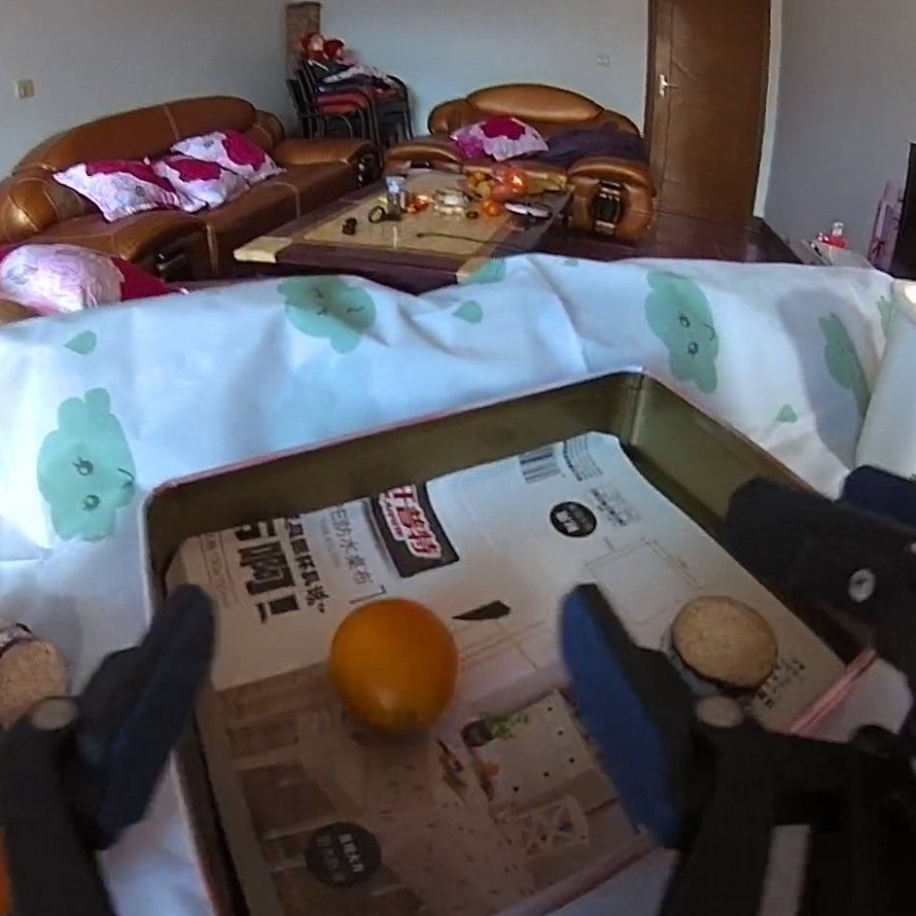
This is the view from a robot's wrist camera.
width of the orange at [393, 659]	35 mm
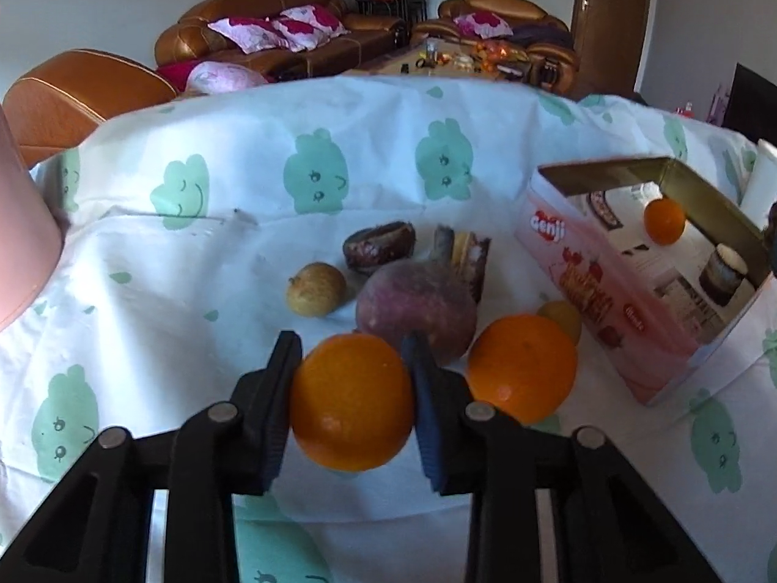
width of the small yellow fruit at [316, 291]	28 mm
